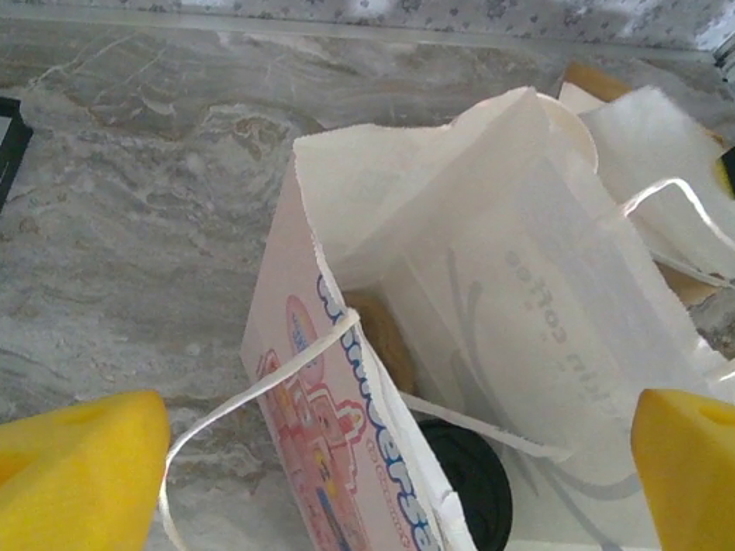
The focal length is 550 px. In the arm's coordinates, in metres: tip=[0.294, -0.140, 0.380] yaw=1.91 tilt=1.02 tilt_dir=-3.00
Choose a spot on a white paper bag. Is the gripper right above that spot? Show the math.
White paper bag: at (539, 316)
Spot straight below the gripper: (251, 515)
Offset right in the image ≈ 0.121 m
Offset up in the image ≈ 0.085 m
Image right, in the arm's axes = (cos(yaw), sin(yaw)) = (cos(1.91), sin(1.91)) = (-0.333, 0.943)
Image up, in the arm's axes = (-sin(yaw), cos(yaw)) = (-0.943, -0.333)
Move = offset right × image right + offset up × image up = 0.121 × (-0.333, 0.943) + 0.085 × (-0.943, -0.333) = (-0.120, 0.086) m
Target = tip + move = (0.294, -0.140) + (-0.120, 0.086) = (0.174, -0.054) m
Distance to move = √((-0.120)² + 0.086²) = 0.148 m
Lined up (within 0.02 m)? 0.148 ≥ 0.02, so no
